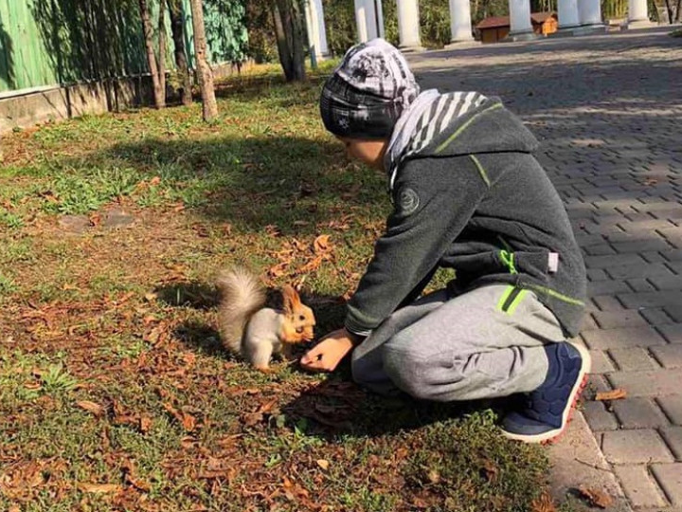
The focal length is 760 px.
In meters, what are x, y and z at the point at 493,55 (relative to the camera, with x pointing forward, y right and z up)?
(24.52, 4.93, 6.49)

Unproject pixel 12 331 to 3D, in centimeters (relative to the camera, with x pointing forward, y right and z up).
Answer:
(369, -160, -37)

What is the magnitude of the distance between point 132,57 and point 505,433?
12.2 metres

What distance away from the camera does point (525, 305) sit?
95.2 inches

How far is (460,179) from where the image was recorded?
239 cm

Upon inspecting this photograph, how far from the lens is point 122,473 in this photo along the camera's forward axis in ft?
8.32

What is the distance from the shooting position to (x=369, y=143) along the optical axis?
252cm

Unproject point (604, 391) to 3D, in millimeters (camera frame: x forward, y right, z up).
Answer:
(2847, 993, -508)

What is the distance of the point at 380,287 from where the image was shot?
8.36ft

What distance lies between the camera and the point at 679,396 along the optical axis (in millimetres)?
2752

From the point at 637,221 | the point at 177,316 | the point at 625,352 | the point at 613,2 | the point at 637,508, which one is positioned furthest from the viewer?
the point at 613,2

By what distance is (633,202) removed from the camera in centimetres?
527

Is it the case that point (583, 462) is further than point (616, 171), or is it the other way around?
point (616, 171)

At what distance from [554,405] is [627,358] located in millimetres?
679

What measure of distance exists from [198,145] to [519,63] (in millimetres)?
13957

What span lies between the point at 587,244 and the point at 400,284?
2.36m

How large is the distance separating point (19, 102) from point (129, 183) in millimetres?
4091

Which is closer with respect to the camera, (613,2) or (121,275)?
(121,275)

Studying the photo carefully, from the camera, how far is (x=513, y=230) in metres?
2.46

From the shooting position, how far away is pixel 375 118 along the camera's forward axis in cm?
245

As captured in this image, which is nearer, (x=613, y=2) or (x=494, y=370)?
(x=494, y=370)

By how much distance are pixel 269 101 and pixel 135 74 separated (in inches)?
127

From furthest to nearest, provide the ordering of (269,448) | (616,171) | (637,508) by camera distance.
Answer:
(616,171)
(269,448)
(637,508)
